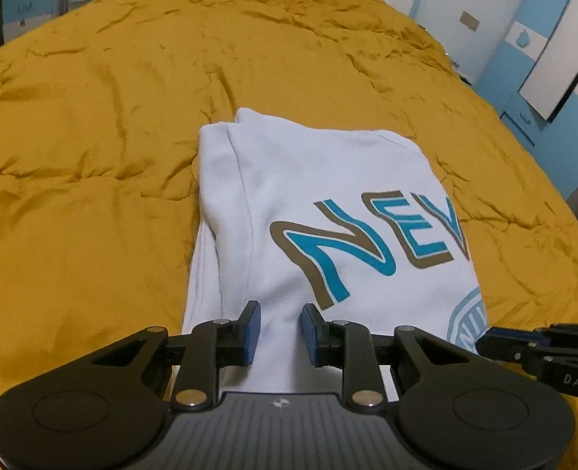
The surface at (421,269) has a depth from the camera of 187 millimeters.
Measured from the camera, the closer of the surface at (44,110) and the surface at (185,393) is the surface at (185,393).
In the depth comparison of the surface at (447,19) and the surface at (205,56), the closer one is the surface at (205,56).
